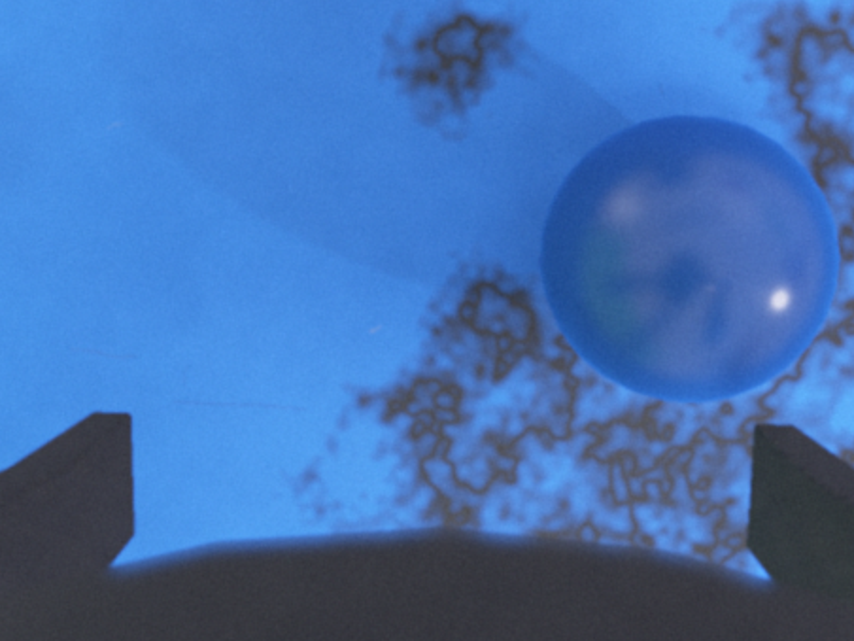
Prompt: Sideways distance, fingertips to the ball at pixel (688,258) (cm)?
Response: Best guess: 4.1 centimeters to the right.

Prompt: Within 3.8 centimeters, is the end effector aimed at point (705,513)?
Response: No

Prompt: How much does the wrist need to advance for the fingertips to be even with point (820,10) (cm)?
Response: Roughly 6.7 centimeters ahead of the tips.

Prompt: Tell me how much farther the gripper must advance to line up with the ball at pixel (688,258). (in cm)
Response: Close to 1.4 centimeters.

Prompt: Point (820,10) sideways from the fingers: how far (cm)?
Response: Approximately 8.4 centimeters to the right.

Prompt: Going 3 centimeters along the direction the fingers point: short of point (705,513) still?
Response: Yes

